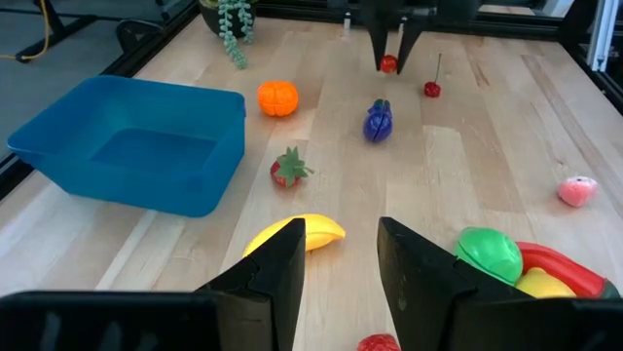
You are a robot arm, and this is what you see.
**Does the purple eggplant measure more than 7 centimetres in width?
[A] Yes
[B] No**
B

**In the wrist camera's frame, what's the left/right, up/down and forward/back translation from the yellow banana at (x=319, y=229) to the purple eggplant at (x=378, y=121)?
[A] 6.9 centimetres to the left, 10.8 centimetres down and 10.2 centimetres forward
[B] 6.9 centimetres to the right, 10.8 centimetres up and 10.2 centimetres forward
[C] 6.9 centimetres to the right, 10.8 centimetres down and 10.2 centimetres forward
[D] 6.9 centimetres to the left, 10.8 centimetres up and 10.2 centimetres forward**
B

